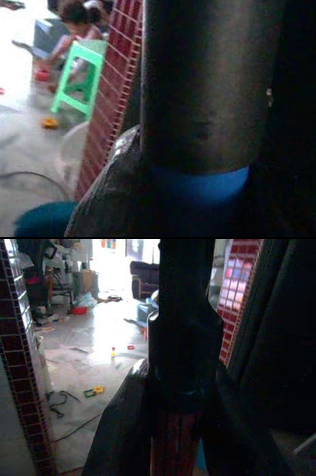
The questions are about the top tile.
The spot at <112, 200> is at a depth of 0.06 metres.
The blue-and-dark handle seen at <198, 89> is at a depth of 0.06 metres.
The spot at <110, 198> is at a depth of 0.06 metres.
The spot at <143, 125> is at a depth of 0.07 metres.
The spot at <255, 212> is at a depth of 0.06 metres.
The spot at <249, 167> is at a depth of 0.07 metres.
